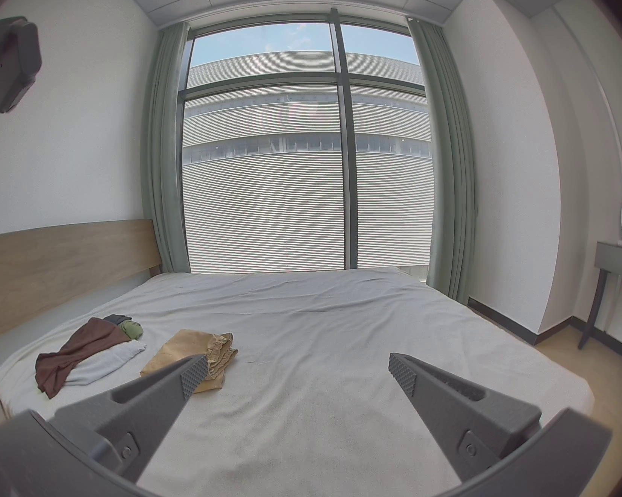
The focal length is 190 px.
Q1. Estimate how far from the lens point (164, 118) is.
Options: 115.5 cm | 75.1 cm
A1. 115.5 cm

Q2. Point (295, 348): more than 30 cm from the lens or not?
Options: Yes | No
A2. Yes

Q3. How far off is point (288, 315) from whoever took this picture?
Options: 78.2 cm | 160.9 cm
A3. 78.2 cm

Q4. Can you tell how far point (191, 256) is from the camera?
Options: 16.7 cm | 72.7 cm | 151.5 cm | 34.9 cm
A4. 151.5 cm

